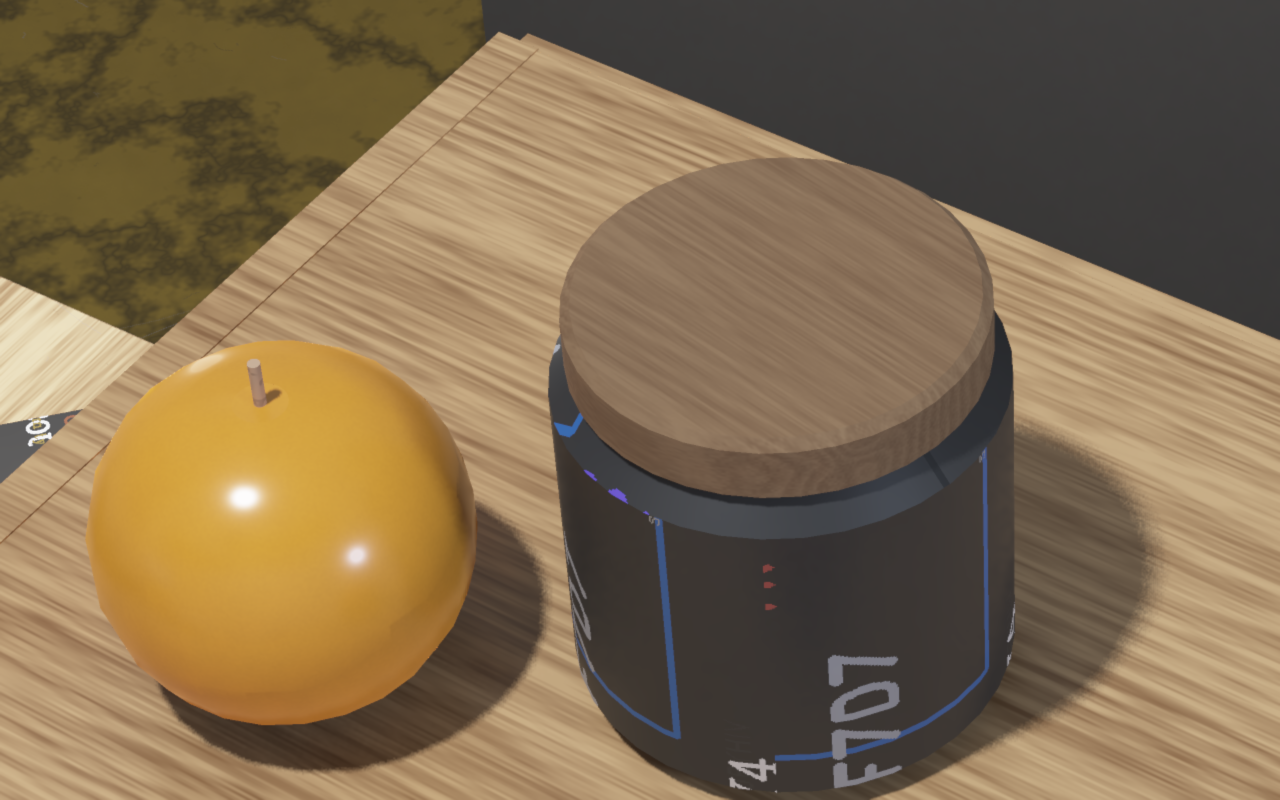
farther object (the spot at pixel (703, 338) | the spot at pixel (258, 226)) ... The spot at pixel (258, 226).
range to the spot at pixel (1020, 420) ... 35.1 inches.
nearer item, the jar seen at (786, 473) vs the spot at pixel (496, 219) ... The jar seen at (786, 473).
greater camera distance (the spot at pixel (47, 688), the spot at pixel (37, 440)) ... The spot at pixel (37, 440).
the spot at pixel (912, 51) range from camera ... 72.6 inches.
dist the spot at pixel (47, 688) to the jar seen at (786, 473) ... 7.0 inches.
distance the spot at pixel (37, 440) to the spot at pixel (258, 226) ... 46.1 inches.
